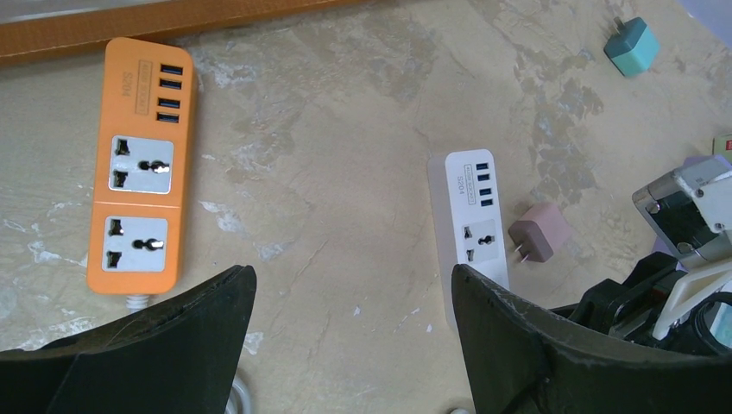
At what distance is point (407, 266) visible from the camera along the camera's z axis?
0.324m

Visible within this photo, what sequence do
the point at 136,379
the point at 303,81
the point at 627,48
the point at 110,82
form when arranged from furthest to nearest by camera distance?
the point at 627,48 > the point at 303,81 > the point at 110,82 > the point at 136,379

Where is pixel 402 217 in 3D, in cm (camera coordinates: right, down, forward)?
(2.7, 0.6, 32.3)

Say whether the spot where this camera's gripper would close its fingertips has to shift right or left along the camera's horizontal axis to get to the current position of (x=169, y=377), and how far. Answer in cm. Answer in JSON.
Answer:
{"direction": "left", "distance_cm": 3.9}

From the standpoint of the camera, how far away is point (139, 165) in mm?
230

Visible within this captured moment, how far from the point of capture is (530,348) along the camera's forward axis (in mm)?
76

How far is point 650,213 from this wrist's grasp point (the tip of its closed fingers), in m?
0.135

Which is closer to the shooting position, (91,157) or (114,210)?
(114,210)

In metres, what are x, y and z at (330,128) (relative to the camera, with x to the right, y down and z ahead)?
(-0.034, -0.067, 0.301)

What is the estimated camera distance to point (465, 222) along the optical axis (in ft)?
1.016

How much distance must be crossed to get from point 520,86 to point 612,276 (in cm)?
23.6

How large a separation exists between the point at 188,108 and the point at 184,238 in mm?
91

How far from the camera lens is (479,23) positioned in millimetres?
352

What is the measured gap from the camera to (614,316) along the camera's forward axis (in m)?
0.172

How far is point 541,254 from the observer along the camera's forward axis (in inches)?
13.55

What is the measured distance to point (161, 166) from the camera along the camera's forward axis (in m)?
0.233

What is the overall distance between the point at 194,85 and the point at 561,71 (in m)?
0.354

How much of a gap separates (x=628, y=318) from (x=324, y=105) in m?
0.245

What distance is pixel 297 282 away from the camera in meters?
0.291

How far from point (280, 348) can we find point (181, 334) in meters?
0.212

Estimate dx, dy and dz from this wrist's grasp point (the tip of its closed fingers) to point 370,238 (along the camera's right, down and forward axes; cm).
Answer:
(0.7, -0.2, 16.5)

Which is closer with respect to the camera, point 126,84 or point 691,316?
point 691,316

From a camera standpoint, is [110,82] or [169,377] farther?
[110,82]

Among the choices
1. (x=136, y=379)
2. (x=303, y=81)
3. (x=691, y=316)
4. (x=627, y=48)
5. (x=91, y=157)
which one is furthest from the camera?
(x=627, y=48)

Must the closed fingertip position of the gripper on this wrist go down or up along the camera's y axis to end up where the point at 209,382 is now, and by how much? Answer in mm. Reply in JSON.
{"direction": "down", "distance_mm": 25}

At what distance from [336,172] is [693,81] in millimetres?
483

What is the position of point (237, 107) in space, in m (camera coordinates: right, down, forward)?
(-0.100, -0.077, 0.276)
